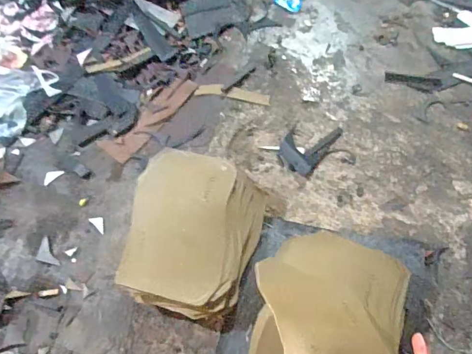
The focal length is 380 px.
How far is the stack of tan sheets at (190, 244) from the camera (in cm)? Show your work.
Edge pixels: (211, 156), (174, 312)
True size ≈ 27.7 cm
Size in pixels = √((211 - 174)² + (312 - 156)²) = 160 px
Depth = focal length · true size / size in pixels = 380 · 27.7 / 160 = 65.8 cm
